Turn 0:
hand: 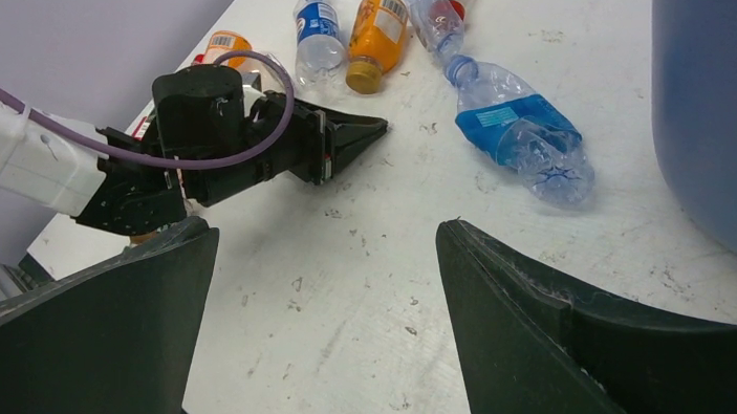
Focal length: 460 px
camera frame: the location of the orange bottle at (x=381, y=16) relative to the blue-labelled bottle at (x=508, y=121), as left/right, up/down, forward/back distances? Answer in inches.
3.7 to the left, 5.4 up, 5.4 forward
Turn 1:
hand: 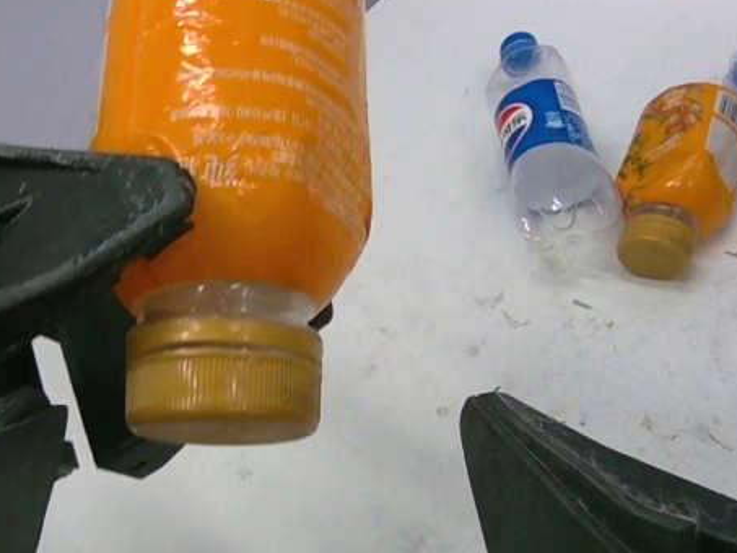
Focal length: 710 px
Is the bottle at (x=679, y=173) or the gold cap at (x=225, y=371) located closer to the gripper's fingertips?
gold cap
